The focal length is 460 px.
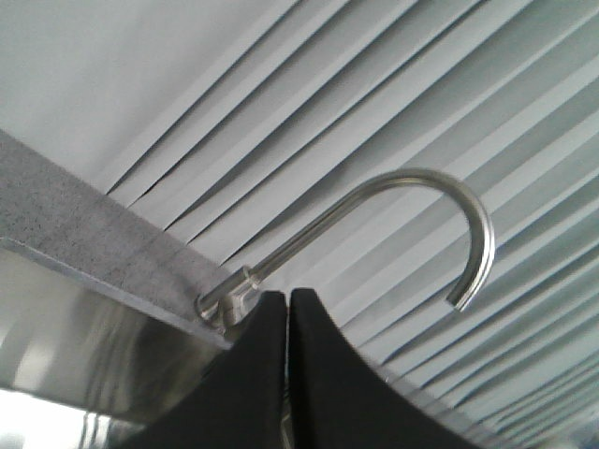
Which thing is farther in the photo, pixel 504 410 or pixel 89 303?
pixel 504 410

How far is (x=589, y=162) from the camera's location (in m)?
0.863

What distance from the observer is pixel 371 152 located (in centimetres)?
72.8

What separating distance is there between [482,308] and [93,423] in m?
0.889

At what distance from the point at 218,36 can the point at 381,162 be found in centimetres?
32.1

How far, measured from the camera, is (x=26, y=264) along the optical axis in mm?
479

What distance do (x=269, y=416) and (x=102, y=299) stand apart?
1.737ft

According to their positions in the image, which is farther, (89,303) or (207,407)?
(89,303)

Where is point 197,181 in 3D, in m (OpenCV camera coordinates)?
(-0.133, -0.034, 0.685)

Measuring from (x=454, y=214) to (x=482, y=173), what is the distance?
9.5 cm

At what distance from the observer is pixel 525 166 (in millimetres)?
833

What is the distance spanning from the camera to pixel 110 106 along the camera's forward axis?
589 millimetres

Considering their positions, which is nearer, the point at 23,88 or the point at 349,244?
the point at 23,88

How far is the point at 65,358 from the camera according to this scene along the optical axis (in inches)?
22.61

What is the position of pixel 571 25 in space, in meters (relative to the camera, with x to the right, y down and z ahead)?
(0.415, -0.260, 0.674)

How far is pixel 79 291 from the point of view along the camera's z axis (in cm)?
52.3

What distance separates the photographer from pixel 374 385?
7.5 cm
